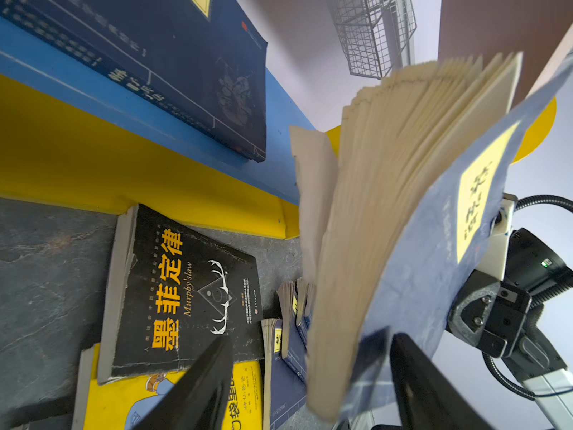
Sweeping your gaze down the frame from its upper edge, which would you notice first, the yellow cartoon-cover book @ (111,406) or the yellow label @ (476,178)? the yellow label
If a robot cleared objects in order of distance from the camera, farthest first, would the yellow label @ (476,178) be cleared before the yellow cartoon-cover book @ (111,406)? no
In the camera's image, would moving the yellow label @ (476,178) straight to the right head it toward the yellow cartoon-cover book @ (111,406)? no
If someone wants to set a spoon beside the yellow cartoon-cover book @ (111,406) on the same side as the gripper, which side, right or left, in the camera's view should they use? right
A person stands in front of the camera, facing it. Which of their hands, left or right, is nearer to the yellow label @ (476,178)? left
